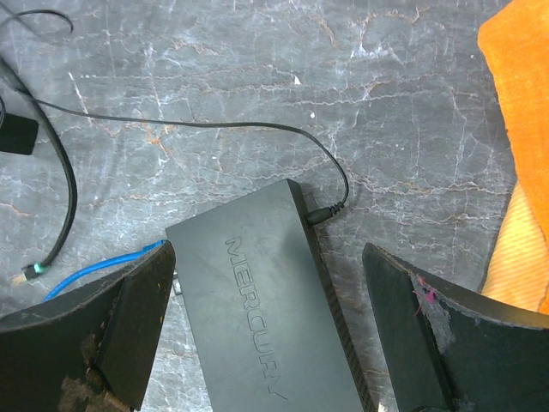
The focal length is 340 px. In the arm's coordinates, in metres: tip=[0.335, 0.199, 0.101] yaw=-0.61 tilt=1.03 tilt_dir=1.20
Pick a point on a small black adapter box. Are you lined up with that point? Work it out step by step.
Small black adapter box: at (275, 348)
Where the gripper would land, going straight down: (305, 252)
Offset right in the image ≈ -0.021 m
Offset up in the image ≈ -0.059 m
Image right, in the arm's axes = (cos(yaw), sin(yaw)) = (cos(-0.61), sin(-0.61)) = (0.820, -0.573)
Image up, in the arm's axes = (-sin(yaw), cos(yaw)) = (0.573, 0.820)
Move = offset right × image right + offset up × image up = -0.021 × (0.820, -0.573) + (-0.059) × (0.573, 0.820) = (-0.051, -0.036) m
New position = tip + move = (0.335, 0.199) + (-0.051, -0.036) = (0.284, 0.163) m
Distance to move = √((-0.051)² + (-0.036)²) = 0.062 m
Lined up (within 0.02 m)? 0.062 ≥ 0.02, so no
